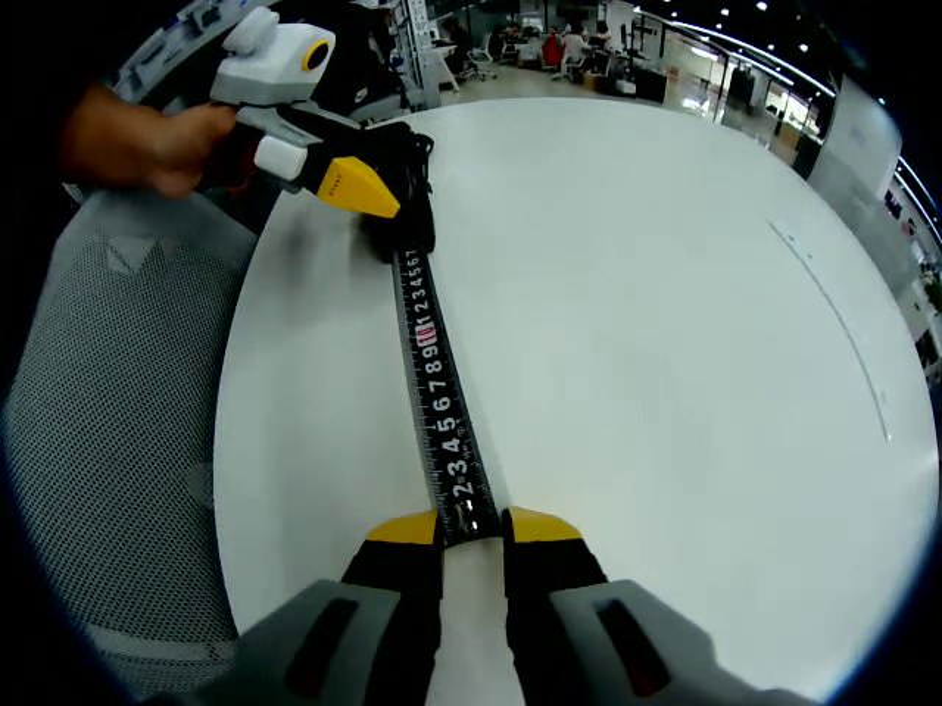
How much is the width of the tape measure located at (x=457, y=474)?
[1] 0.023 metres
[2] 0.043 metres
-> 1
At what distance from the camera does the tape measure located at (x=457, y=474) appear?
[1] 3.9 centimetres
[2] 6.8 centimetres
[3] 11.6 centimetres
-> 3
